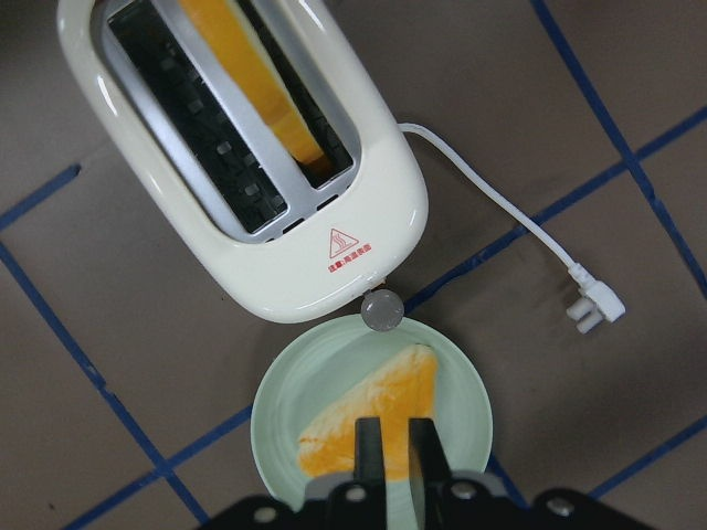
Guess how far the spot at pixel column 119, row 116 is from the lens. In inches, please. Digits only. -> 10
How far is the spot at pixel column 106, row 85 to the spot at pixel column 473, row 413, in inches? Digits only. -> 14
For this photo, is the spot at pixel column 473, row 413 or the spot at pixel column 129, row 114 closer to the camera? -> spot at pixel column 129, row 114
How far does the spot at pixel column 252, row 19 sit from the spot at pixel column 7, row 181, in inches? Digits only. -> 11
Work out how far the spot at pixel column 7, row 181 is from the camera's viewpoint. In inches, please. Digits only. -> 16
